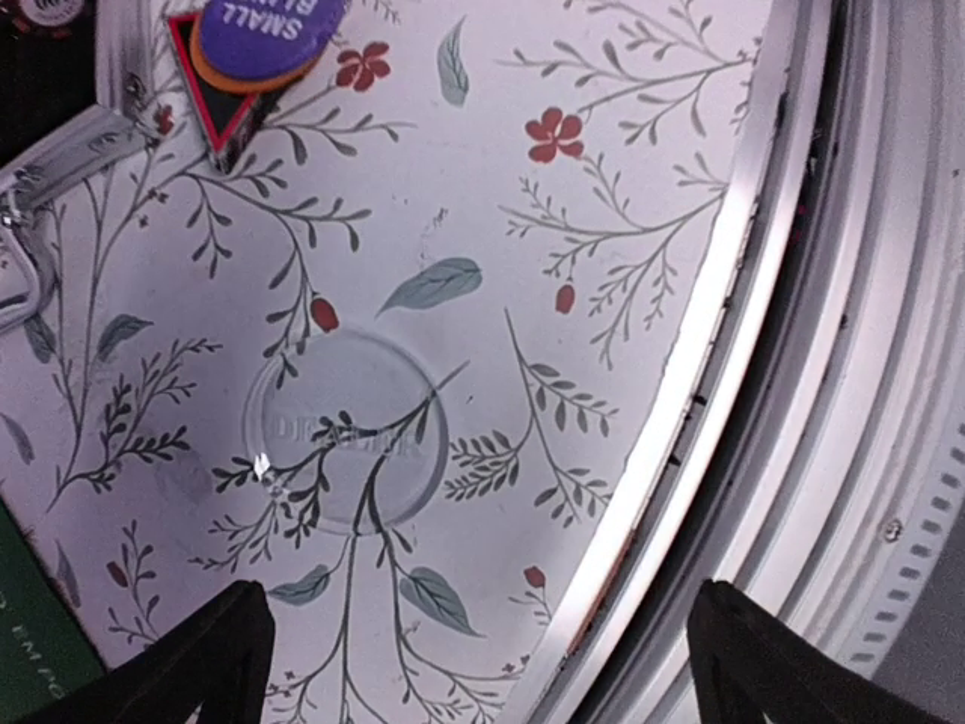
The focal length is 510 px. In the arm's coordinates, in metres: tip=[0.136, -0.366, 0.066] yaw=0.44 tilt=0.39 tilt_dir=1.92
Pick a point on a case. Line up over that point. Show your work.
Case: at (68, 121)
Where the gripper would land: (473, 517)
Offset right in the image ≈ -0.118 m
Offset up in the image ≈ 0.120 m
Image right, in the arm's axes = (cos(yaw), sin(yaw)) = (cos(0.44), sin(0.44)) = (0.905, 0.426)
Image up, in the arm's axes = (-sin(yaw), cos(yaw)) = (-0.426, 0.905)
Move = offset right × image right + offset up × image up = -0.118 × (0.905, 0.426) + 0.120 × (-0.426, 0.905) = (-0.158, 0.058) m
New position = tip + move = (0.136, -0.366) + (-0.158, 0.058) = (-0.022, -0.308) m
Distance to move = √((-0.158)² + 0.058²) = 0.168 m
Lined up to begin with (within 0.02 m)? 0.168 ≥ 0.02, so no
